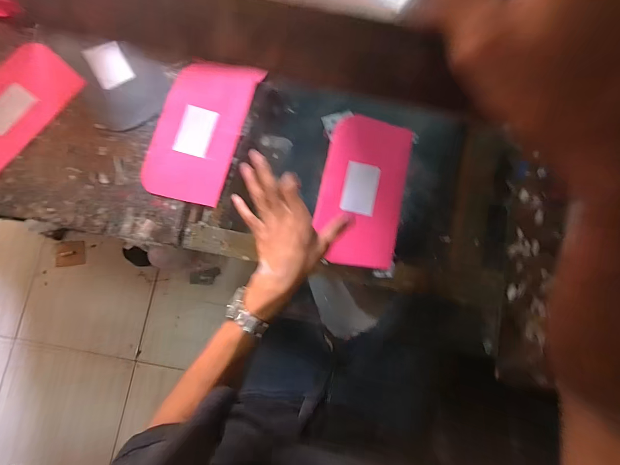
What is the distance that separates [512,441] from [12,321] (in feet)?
4.620

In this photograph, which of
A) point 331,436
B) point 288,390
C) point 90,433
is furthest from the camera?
point 90,433

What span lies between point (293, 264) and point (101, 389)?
102.7cm

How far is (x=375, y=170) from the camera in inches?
19.56

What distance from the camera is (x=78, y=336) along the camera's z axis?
105.8 cm

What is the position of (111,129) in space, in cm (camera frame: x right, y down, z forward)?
(-31.3, -16.4, 50.1)

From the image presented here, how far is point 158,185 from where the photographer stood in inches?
19.47

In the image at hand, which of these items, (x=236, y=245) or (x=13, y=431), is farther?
(x=13, y=431)

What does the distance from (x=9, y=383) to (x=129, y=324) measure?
0.413m

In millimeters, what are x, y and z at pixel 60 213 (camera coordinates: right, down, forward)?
(-377, -30, 486)

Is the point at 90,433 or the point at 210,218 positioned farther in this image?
the point at 90,433

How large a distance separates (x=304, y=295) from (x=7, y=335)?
1035 mm

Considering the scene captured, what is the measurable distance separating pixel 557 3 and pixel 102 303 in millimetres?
1285

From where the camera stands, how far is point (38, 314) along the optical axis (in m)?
1.063

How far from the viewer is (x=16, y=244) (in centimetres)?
109.7

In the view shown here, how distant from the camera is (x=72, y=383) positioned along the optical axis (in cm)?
105.8

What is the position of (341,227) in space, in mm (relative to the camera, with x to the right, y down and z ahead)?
(44, -7, 431)

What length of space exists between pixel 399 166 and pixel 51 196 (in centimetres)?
53.5

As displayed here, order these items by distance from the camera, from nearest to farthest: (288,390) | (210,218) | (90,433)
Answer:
(288,390) < (210,218) < (90,433)

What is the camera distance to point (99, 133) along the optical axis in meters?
0.500

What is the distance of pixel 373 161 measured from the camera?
502 millimetres

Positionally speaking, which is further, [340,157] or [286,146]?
[286,146]

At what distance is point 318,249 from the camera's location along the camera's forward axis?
40.8 centimetres
